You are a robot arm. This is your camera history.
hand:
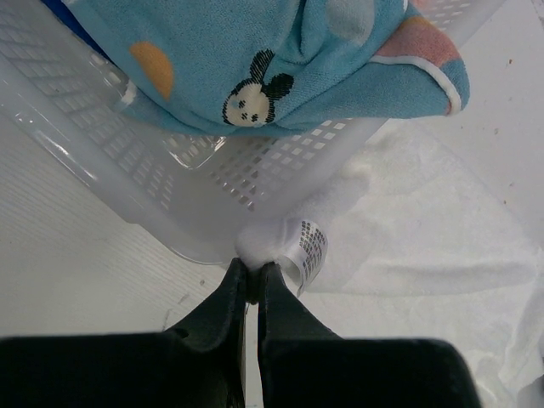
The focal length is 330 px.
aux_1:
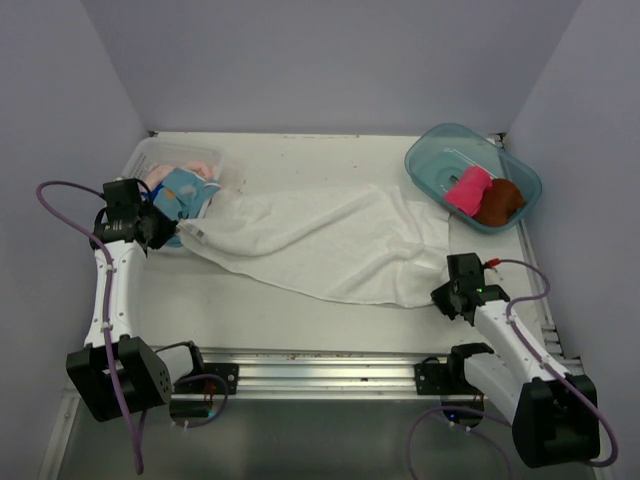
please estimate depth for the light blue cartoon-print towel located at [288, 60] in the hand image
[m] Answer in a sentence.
The light blue cartoon-print towel located at [288, 60] in the hand image sits about 0.233 meters away.
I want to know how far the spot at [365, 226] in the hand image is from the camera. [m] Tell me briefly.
Maybe 0.374 meters.
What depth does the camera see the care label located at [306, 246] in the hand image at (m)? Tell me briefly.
Somewhere near 0.150 meters.
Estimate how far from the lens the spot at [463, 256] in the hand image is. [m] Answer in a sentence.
It's roughly 0.457 meters from the lens.
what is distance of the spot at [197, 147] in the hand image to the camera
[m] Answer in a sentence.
It's about 0.280 meters away.
